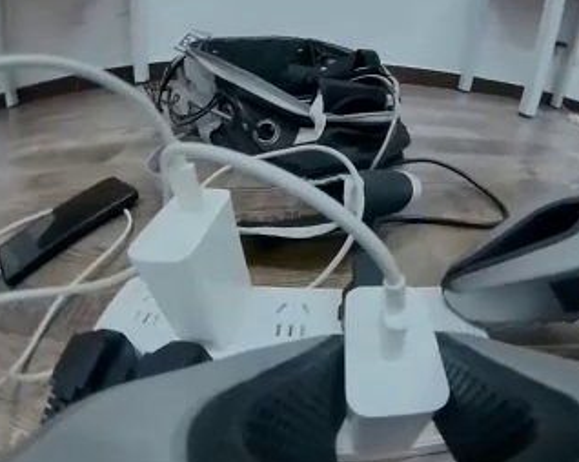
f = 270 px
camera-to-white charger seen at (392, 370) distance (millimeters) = 80
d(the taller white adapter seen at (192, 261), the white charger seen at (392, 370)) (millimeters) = 83
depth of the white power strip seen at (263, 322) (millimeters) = 154
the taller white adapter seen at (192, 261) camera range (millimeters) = 113
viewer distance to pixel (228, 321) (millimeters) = 151
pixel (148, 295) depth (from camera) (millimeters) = 176
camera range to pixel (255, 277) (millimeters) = 219
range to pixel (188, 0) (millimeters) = 1046
